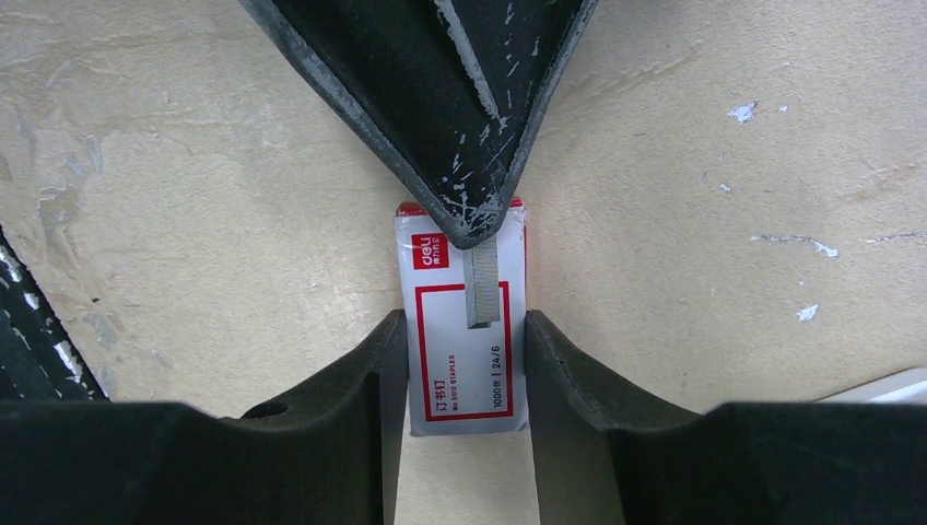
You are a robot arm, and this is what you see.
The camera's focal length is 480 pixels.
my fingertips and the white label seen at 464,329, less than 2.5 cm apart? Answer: Yes
